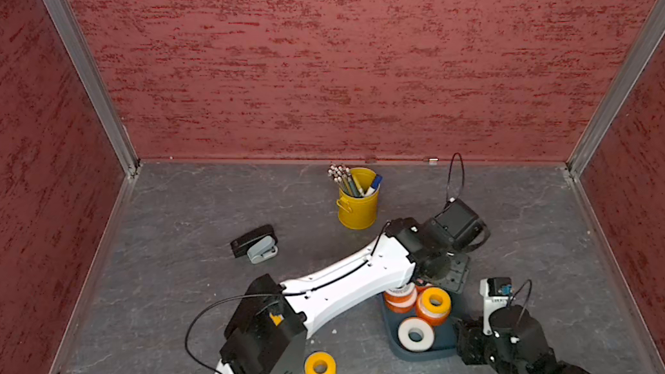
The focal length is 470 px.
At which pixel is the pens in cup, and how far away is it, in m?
(341, 173), 0.979 m
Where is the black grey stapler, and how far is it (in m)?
(260, 246), 1.019 m
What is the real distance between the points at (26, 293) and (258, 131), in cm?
60.9
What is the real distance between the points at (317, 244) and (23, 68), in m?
0.666
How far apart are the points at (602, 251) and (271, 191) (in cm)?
81.4
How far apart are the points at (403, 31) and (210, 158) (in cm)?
60.5
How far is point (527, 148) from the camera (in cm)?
123.8
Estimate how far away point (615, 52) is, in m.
1.018
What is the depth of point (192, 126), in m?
1.188
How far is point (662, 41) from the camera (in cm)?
95.9
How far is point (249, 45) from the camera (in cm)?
99.8
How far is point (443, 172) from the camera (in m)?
1.231
